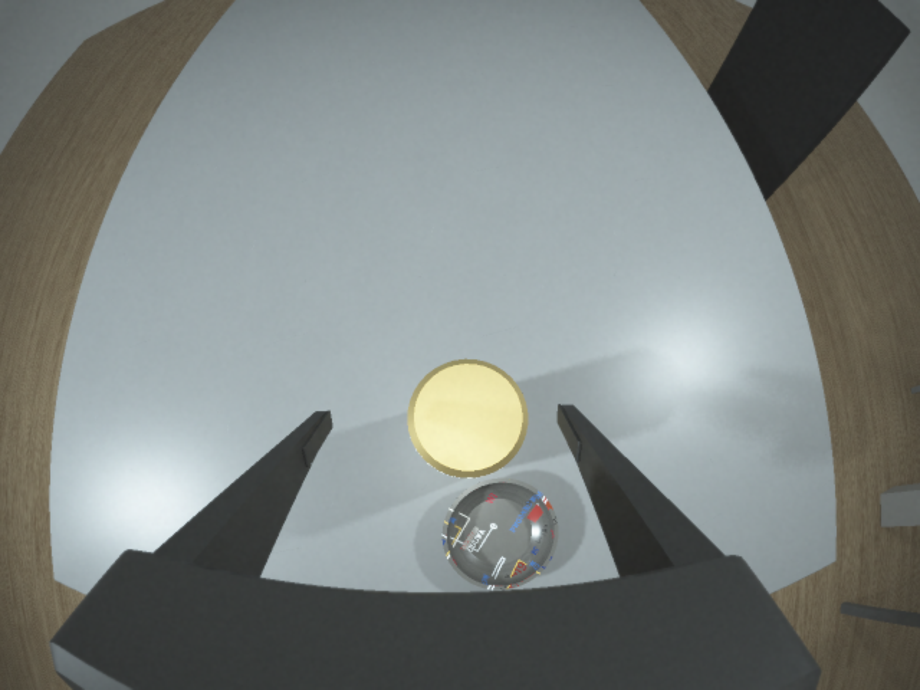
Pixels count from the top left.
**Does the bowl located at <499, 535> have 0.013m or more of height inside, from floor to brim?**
Yes.

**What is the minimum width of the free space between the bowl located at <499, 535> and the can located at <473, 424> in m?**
0.007

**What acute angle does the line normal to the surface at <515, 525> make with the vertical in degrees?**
0

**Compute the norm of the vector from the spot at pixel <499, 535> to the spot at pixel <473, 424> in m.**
0.144

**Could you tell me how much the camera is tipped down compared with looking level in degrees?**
72

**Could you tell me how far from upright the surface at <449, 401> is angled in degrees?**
90

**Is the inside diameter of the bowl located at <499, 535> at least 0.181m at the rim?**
No.

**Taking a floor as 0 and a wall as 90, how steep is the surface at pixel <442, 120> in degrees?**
0

